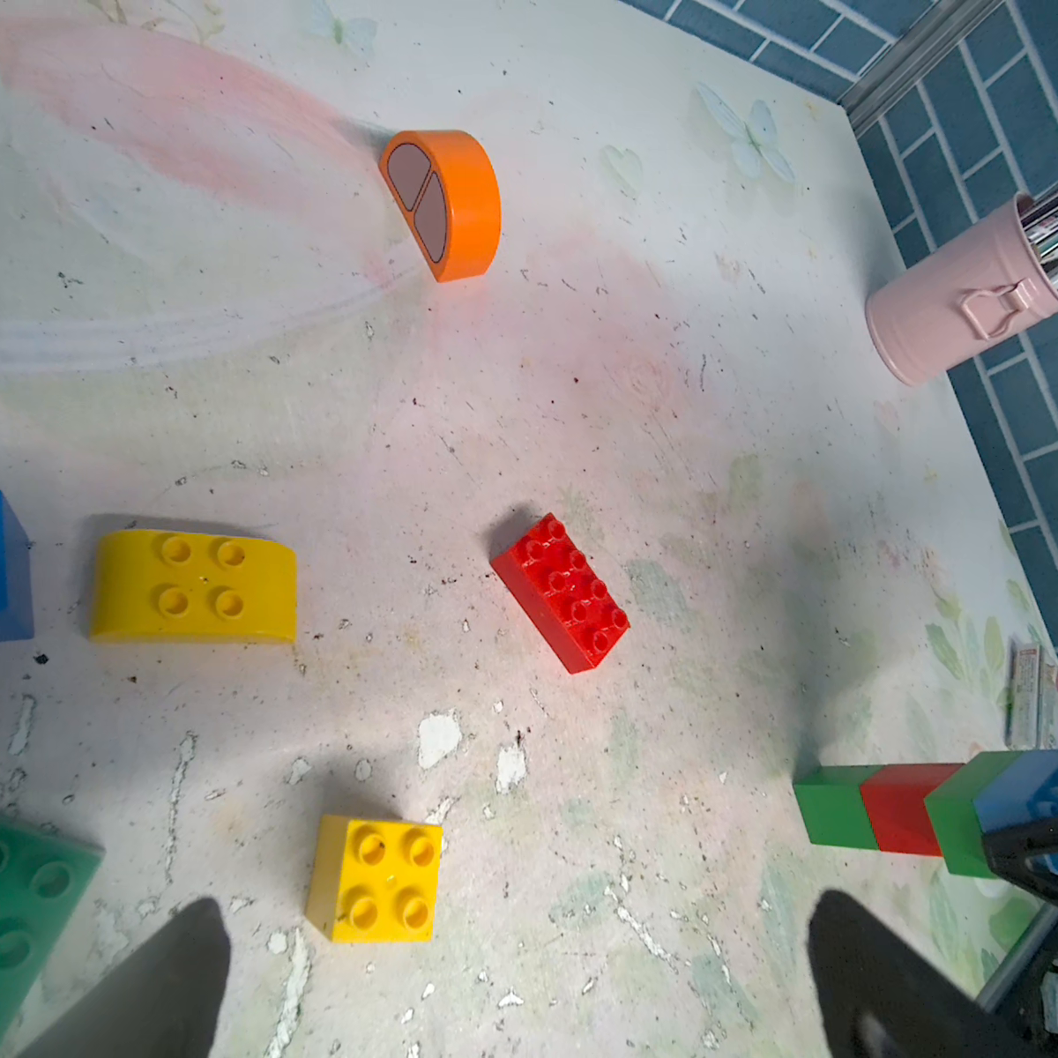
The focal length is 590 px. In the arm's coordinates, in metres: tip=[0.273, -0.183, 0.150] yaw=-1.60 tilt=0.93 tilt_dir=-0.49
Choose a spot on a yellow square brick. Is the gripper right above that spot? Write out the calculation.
Yellow square brick: at (377, 879)
Spot straight below the gripper: (345, 849)
Offset right in the image ≈ 0.010 m
Offset up in the image ≈ -0.009 m
Image right, in the arm's axes = (cos(yaw), sin(yaw)) = (cos(-1.60), sin(-1.60)) = (-0.029, -1.000)
Image up, in the arm's axes = (-sin(yaw), cos(yaw)) = (1.000, -0.029)
Move = offset right · image right + offset up · image up = 0.010 · (-0.029, -1.000) + (-0.009) · (1.000, -0.029) = (-0.009, -0.010) m
Target = tip + move = (0.273, -0.183) + (-0.009, -0.010) = (0.264, -0.193) m
Length of the move = √((-0.009)² + (-0.010)²) = 0.013 m
Lined up (within 0.02 m)? 0.013 < 0.02, so yes
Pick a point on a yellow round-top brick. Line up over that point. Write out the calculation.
Yellow round-top brick: at (195, 586)
Spot straight below the gripper: (345, 849)
Offset right in the image ≈ -0.050 m
Offset up in the image ≈ 0.075 m
Image right, in the arm's axes = (cos(yaw), sin(yaw)) = (cos(-1.60), sin(-1.60)) = (-0.029, -1.000)
Image up, in the arm's axes = (-sin(yaw), cos(yaw)) = (1.000, -0.029)
Move = offset right · image right + offset up · image up = -0.050 · (-0.029, -1.000) + 0.075 · (1.000, -0.029) = (0.076, 0.048) m
Target = tip + move = (0.273, -0.183) + (0.076, 0.048) = (0.349, -0.135) m
Length of the move = √(0.076² + 0.048²) = 0.090 m
Lined up to begin with (within 0.02 m)? 0.090 ≥ 0.02, so no
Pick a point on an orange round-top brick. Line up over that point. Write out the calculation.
Orange round-top brick: at (454, 201)
Spot straight below the gripper: (345, 849)
Offset right in the image ≈ 0.027 m
Offset up in the image ≈ 0.254 m
Image right, in the arm's axes = (cos(yaw), sin(yaw)) = (cos(-1.60), sin(-1.60)) = (-0.029, -1.000)
Image up, in the arm's axes = (-sin(yaw), cos(yaw)) = (1.000, -0.029)
Move = offset right · image right + offset up · image up = 0.027 · (-0.029, -1.000) + 0.254 · (1.000, -0.029) = (0.253, -0.034) m
Target = tip + move = (0.273, -0.183) + (0.253, -0.034) = (0.526, -0.217) m
Length of the move = √(0.253² + (-0.034)²) = 0.255 m
Lined up to begin with (within 0.02 m)? 0.255 ≥ 0.02, so no
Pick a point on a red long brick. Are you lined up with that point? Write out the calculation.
Red long brick: at (560, 597)
Spot straight below the gripper: (345, 849)
Offset right in the image ≈ 0.091 m
Offset up in the image ≈ 0.090 m
Image right, in the arm's axes = (cos(yaw), sin(yaw)) = (cos(-1.60), sin(-1.60)) = (-0.029, -1.000)
Image up, in the arm's axes = (-sin(yaw), cos(yaw)) = (1.000, -0.029)
Move = offset right · image right + offset up · image up = 0.091 · (-0.029, -1.000) + 0.090 · (1.000, -0.029) = (0.087, -0.094) m
Target = tip + move = (0.273, -0.183) + (0.087, -0.094) = (0.360, -0.277) m
Length of the move = √(0.087² + (-0.094)²) = 0.128 m
Lined up (within 0.02 m)? 0.128 ≥ 0.02, so no
